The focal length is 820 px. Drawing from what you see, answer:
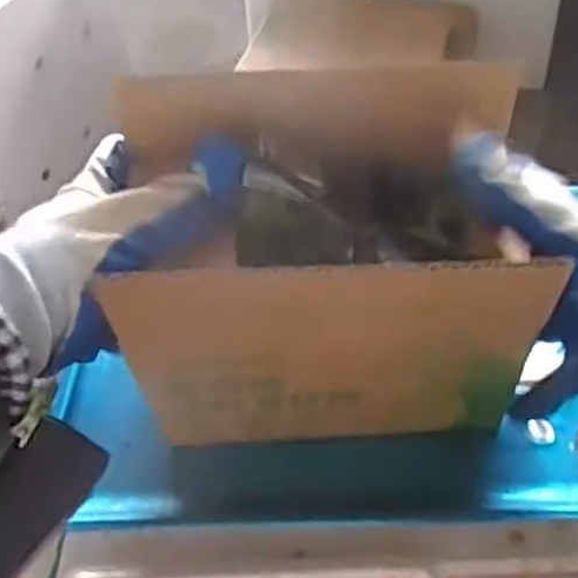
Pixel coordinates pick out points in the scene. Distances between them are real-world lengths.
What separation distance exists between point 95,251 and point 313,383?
0.366 ft

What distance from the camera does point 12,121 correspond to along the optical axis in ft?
3.624

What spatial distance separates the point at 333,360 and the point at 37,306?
0.118 metres

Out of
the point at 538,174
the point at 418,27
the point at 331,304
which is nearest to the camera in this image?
the point at 331,304

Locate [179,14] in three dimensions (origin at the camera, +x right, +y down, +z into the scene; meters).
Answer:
(-0.222, -0.564, 1.703)

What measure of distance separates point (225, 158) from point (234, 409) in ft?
0.408

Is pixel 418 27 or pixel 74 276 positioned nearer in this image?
pixel 74 276

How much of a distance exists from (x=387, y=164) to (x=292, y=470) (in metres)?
0.184

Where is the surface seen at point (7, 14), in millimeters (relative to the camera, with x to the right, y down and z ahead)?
(-342, -336, 1030)

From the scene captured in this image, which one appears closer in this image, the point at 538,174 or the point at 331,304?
the point at 331,304

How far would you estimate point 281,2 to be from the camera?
122.8 centimetres

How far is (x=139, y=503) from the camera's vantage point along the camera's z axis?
0.429 meters

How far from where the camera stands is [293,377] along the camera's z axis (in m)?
0.363

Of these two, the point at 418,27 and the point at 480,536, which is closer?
the point at 480,536

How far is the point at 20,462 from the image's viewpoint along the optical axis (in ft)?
0.997

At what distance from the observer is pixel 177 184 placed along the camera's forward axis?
34.7 cm

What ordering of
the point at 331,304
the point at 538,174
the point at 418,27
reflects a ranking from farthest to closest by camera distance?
the point at 418,27 → the point at 538,174 → the point at 331,304

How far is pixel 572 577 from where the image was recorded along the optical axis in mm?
415

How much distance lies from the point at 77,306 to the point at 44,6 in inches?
34.17

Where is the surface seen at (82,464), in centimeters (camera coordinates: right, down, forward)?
(-7.7, 6.7, 31.8)

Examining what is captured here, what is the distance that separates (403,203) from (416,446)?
0.470 ft

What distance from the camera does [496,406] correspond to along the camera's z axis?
0.414 metres

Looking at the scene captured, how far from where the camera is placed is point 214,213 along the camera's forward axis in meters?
0.349
